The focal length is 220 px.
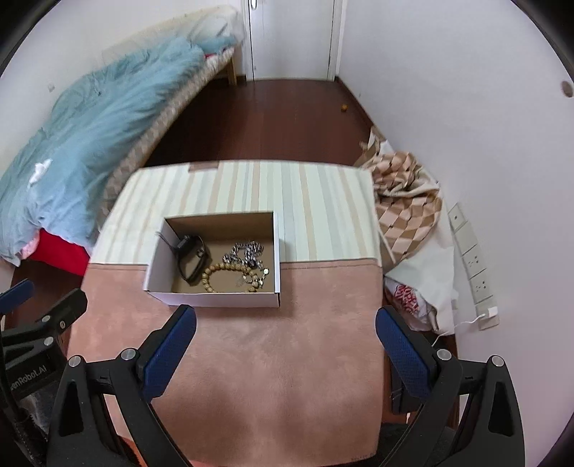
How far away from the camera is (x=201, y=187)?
0.43 metres

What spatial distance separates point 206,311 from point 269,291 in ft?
0.33

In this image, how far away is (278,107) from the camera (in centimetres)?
148.4

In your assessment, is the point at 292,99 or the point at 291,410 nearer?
the point at 291,410

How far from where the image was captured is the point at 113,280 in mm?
320

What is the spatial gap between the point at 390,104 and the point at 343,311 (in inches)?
48.60

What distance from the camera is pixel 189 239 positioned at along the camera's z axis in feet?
1.08

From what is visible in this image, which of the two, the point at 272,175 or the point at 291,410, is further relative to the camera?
the point at 272,175

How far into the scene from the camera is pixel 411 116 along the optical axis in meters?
0.80

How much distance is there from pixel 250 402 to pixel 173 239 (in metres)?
0.27

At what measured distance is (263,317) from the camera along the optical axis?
0.30m

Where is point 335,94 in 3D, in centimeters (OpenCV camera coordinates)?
(46.2, -138.5, 166.9)

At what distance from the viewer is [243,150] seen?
3.908 ft

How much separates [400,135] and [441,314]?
0.90 metres

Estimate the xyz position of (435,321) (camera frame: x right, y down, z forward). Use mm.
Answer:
(458, 236, 529)

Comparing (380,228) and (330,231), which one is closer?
(330,231)

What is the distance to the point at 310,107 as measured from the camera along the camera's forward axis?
1487 millimetres

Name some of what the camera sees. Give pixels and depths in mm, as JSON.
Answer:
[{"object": "checkered tan cloth", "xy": [405, 212], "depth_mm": 697}]
